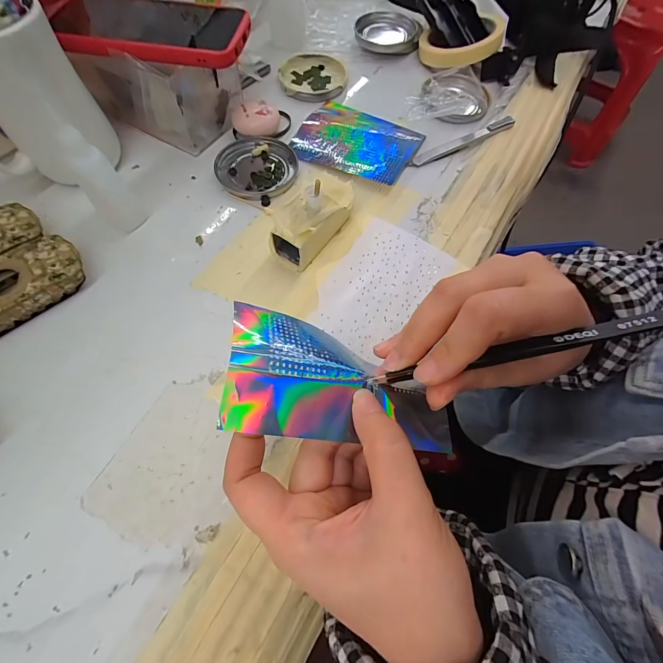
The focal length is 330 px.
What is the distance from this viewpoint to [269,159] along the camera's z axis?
1.100 ft

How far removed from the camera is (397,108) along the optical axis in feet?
1.322

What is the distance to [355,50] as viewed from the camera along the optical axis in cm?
42.1

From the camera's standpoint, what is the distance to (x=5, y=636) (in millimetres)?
176

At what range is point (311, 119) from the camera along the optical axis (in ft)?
1.214

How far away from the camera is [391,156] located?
0.329 metres

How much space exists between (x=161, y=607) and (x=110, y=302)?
20.8 cm

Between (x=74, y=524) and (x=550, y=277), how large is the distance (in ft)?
0.960

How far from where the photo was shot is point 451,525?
7.03 inches

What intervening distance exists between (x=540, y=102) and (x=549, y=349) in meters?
0.385

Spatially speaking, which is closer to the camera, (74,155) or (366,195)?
(74,155)

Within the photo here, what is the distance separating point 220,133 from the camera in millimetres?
354

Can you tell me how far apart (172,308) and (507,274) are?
0.234 meters

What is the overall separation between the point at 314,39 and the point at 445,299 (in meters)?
0.488

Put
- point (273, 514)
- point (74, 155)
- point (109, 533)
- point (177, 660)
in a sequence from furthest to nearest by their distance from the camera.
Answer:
1. point (74, 155)
2. point (109, 533)
3. point (177, 660)
4. point (273, 514)

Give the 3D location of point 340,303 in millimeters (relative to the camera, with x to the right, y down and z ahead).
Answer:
(7, -23, 268)

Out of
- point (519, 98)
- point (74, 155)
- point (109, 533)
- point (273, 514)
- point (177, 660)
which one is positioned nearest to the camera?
point (273, 514)

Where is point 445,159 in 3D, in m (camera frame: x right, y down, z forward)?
(0.118, -0.179, 0.342)

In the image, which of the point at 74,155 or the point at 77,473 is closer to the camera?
the point at 77,473

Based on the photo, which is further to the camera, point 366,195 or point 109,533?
point 366,195

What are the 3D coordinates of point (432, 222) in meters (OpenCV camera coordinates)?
(0.095, -0.102, 0.309)

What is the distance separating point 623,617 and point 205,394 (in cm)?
24.9

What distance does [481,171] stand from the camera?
1.096 feet
